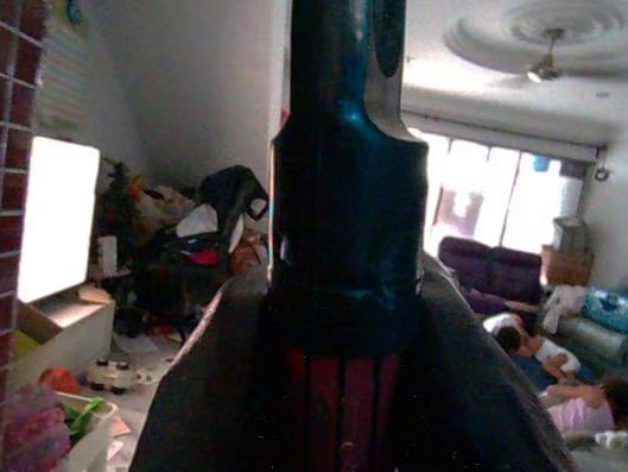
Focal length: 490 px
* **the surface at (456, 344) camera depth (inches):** 2.4
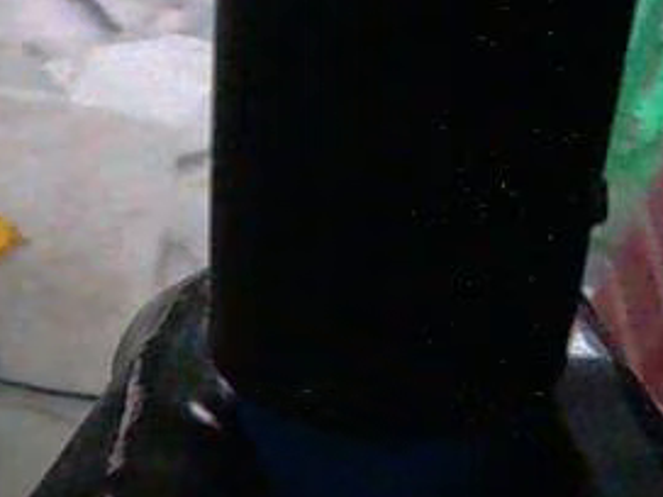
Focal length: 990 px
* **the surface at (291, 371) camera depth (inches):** 2.5
